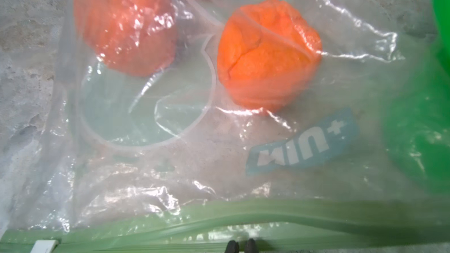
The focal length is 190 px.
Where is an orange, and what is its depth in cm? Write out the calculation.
Location: (124, 11)
Edges: (75, 23), (175, 23)
Size in pixels = 175 - 75 = 100 px
Physical size ≈ 6.6 cm
Distance from the camera = focal length · physical size / size in pixels = 190 · 6.6 / 100 = 12.5 cm
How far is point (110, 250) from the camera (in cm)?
12.0
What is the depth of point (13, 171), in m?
0.140
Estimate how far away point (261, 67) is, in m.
0.104
